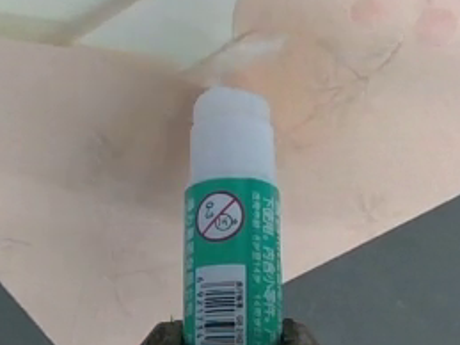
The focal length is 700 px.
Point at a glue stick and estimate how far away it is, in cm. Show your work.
Location: (233, 281)
Edges: (185, 293), (281, 293)
Span in the image = 281 - 185 = 96 px
True span ~ 1.8 cm
Distance from the camera = focal length * true span / span in the image = 700 * 1.8 / 96 = 13.1 cm
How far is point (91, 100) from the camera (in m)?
0.166
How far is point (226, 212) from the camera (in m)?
0.133
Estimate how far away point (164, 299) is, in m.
0.190
